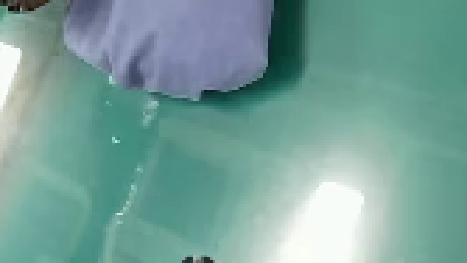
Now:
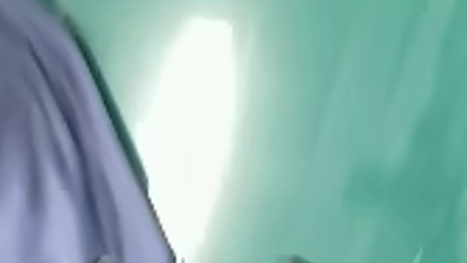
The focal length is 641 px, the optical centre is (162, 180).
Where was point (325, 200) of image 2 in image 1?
out of view
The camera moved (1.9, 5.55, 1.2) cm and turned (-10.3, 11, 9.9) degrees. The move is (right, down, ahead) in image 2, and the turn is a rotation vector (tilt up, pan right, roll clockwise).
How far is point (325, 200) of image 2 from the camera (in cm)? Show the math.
In image 1: out of view, so can't triangulate
Depth: about 42.6 cm
